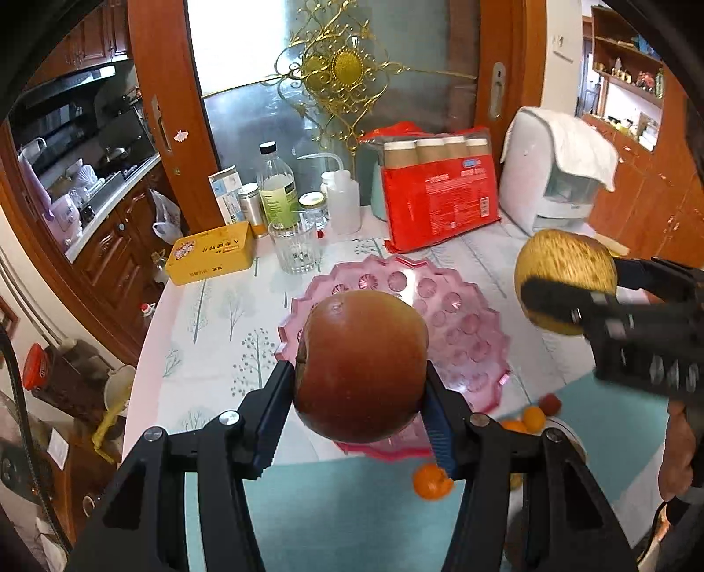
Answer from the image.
> For a person standing where the camera is and facing the same way, which hand, right or left, is nearer to the pink plastic fruit dish located at (467, 326)?
Right.
> Is it false or true that the pear lies on the side of the red apple opposite the right?
False.
> In the camera view, does sliding the pear away from the red apple mean moving it right or left?
Right.
> The yellow box located at (211, 258) lands on which side, right or left, if the image is flipped side-to-side?
Right.
